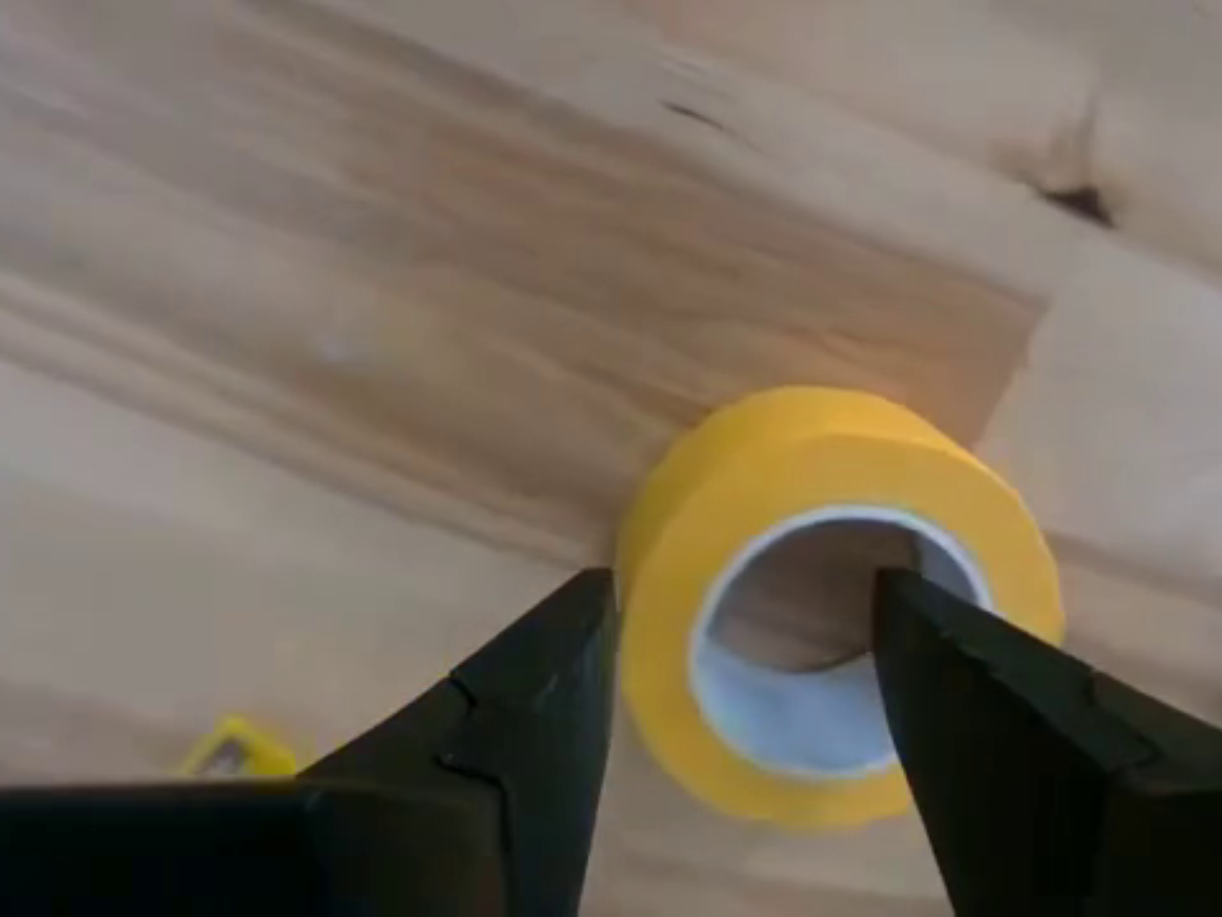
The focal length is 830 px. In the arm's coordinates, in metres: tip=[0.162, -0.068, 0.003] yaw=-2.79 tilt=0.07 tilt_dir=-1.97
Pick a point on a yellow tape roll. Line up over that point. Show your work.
Yellow tape roll: pixel (836, 607)
Spot straight below the gripper: (738, 533)
Error right in the image ≈ 0.017 m
Error up in the image ≈ -0.015 m
Image right, in the arm's axes = (cos(yaw), sin(yaw)) = (cos(-2.79), sin(-2.79)) = (-0.939, -0.344)
Image up, in the arm's axes = (-sin(yaw), cos(yaw)) = (0.344, -0.939)
Move = error right · image right + error up · image up = 0.017 · (-0.939, -0.344) + (-0.015) · (0.344, -0.939) = (-0.021, 0.008) m
Goal = tip + move = (0.162, -0.068) + (-0.021, 0.008) = (0.141, -0.060) m
Distance to move = √((-0.021)² + 0.008²) = 0.022 m
Lined up before the move (within 0.02 m)? 0.022 ≥ 0.02, so no
